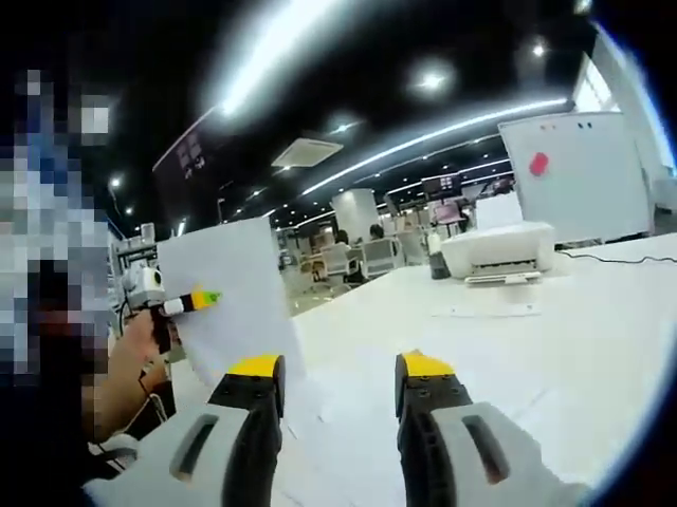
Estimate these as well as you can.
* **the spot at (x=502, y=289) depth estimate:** 0.487 m.
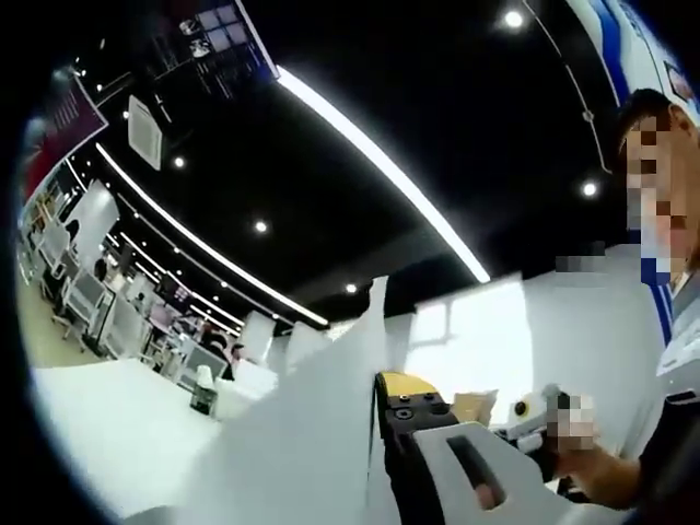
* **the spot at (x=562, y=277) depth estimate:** 2.085 m.
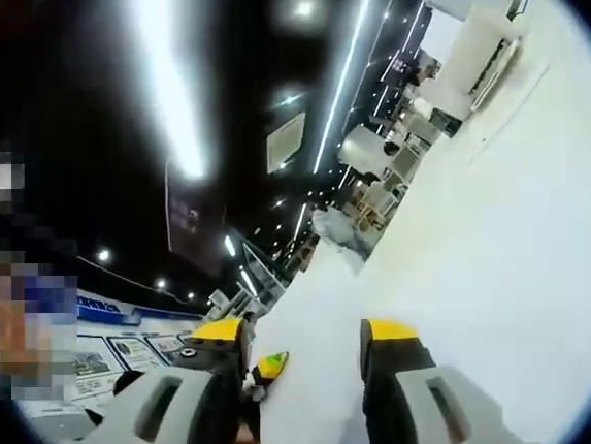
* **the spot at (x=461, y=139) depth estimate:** 0.422 m.
